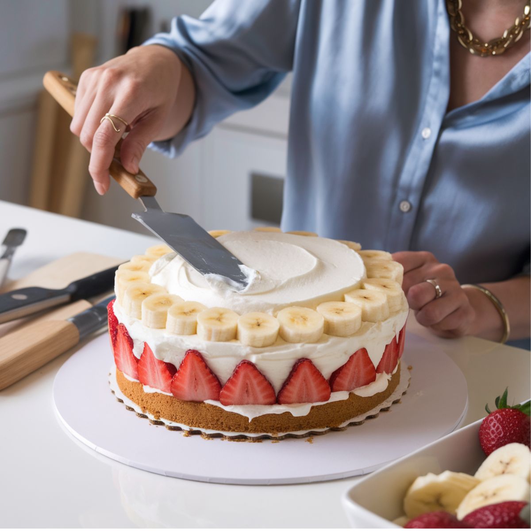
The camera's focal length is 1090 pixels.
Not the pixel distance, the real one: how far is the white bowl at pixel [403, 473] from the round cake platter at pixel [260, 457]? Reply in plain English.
The distance of the white bowl at pixel [403, 473] from the round cake platter at pixel [260, 457] is about 0.136 meters.
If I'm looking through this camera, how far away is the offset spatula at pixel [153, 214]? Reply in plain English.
The distance from the camera to the offset spatula at pixel [153, 214] is 0.872 meters.
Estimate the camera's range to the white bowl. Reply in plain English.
From where the picture was taken, the white bowl is about 0.660 meters away.
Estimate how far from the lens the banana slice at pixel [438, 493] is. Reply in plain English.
Relative to the camera, the banana slice at pixel [438, 493] sits at a depth of 0.651 meters.
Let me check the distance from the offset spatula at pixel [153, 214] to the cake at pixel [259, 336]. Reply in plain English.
The Euclidean distance from the offset spatula at pixel [153, 214] to the cake at pixel [259, 336] measures 0.164 meters.
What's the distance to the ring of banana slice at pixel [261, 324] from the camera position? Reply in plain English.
The estimated depth of the ring of banana slice at pixel [261, 324] from the camera is 0.775 meters.
